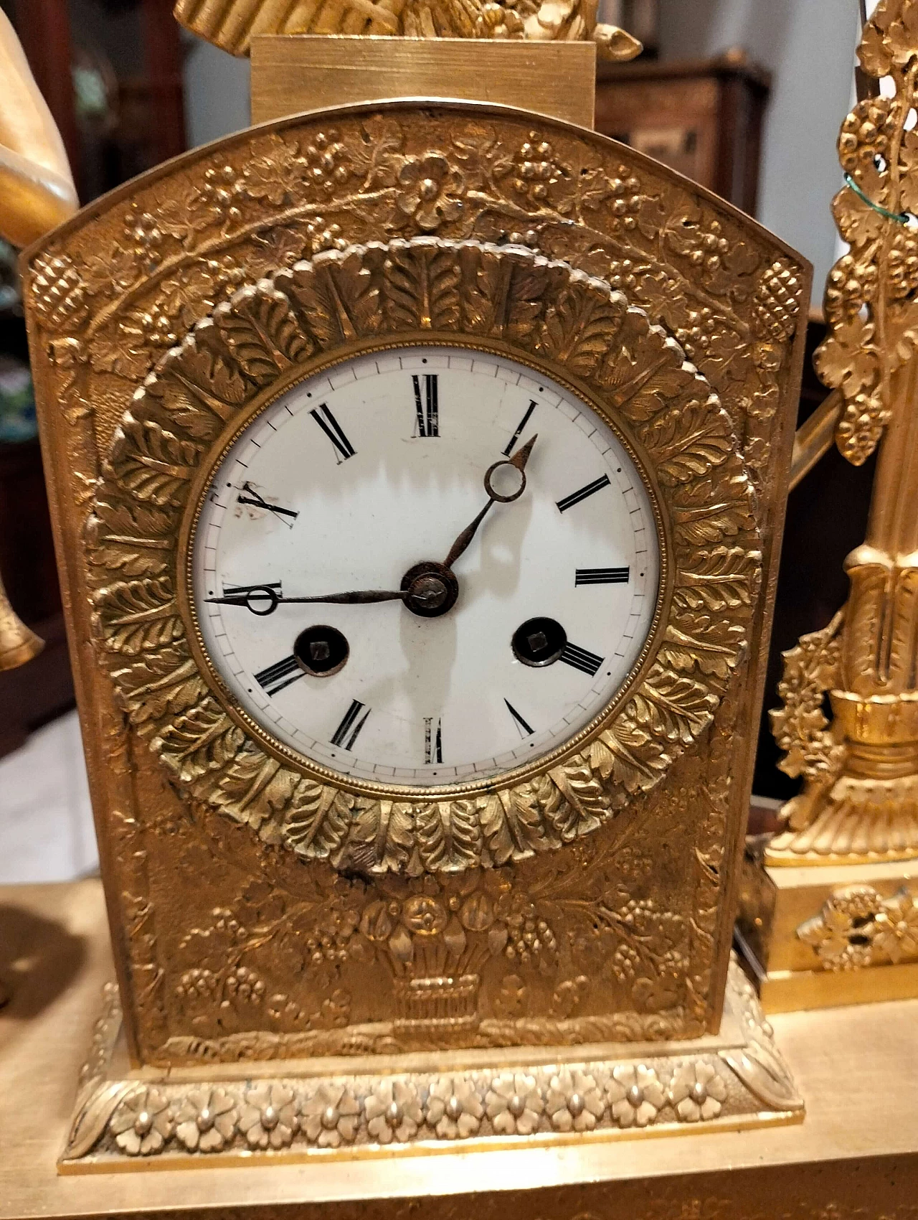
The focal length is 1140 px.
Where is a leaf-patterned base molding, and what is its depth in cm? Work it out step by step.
Location: (432, 1099)
Endpoints: (72, 1124), (792, 1081)
Size in the image = sqrt((792 - 72)^2 + (1124 - 1081)^2) = 721 px
True size: about 14.5 cm
Depth = focal length * true size / size in the image = 1140 * 14.5 / 721 = 22.9 cm
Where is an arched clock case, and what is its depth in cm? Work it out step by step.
Location: (346, 820)
Endpoints: (405, 102), (434, 1142)
Size in the image = sqrt((434 - 405)^2 + (1142 - 102)^2) = 1040 px
True size: about 19.4 cm
Depth = focal length * true size / size in the image = 1140 * 19.4 / 1040 = 21.3 cm
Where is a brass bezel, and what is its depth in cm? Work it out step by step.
Location: (333, 334)
Endpoints: (255, 822), (567, 266)
Size in the image = sqrt((567 - 255)^2 + (822 - 266)^2) = 638 px
True size: about 11.5 cm
Depth = focal length * true size / size in the image = 1140 * 11.5 / 638 = 20.5 cm
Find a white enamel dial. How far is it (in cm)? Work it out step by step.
Location: (398, 515)
Endpoints: (193, 592), (658, 540)
Size in the image = sqrt((658 - 193)^2 + (592 - 540)^2) = 468 px
True size: about 8.7 cm
Depth = focal length * true size / size in the image = 1140 * 8.7 / 468 = 21.2 cm
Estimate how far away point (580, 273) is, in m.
0.198
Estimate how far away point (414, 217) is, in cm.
19.6
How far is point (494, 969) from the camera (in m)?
0.234
